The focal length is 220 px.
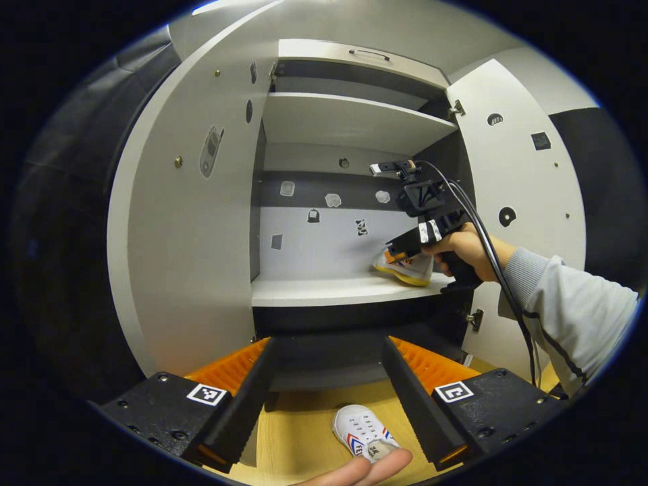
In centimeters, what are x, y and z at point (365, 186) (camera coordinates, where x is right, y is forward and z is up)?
(13.6, 67.8, 21.1)

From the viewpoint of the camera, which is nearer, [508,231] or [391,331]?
[508,231]

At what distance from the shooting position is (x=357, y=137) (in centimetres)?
58.3

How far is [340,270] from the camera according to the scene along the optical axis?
67.7cm

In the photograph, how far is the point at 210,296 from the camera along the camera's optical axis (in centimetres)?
16.9

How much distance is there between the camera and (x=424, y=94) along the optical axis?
46.5cm

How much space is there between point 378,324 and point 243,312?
446mm

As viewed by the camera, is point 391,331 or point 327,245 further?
point 327,245

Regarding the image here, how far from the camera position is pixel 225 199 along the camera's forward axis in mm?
208

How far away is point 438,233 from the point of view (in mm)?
280

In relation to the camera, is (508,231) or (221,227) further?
(508,231)

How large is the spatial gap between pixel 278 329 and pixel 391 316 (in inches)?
13.68

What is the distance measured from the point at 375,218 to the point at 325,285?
1.165ft

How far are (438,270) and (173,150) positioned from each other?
65.0 cm

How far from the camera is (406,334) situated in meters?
0.502

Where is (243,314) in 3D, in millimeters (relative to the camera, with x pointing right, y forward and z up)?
(-118, 283, -118)

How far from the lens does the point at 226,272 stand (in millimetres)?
220

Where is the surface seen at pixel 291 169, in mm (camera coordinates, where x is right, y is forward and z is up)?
(-104, 643, 264)

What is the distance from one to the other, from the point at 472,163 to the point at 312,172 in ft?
1.542

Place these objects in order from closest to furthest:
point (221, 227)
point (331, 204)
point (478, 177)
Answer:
1. point (221, 227)
2. point (478, 177)
3. point (331, 204)

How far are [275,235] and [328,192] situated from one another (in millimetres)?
223

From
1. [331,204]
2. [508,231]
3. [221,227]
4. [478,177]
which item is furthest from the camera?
[331,204]

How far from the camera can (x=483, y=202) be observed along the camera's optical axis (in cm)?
36.8
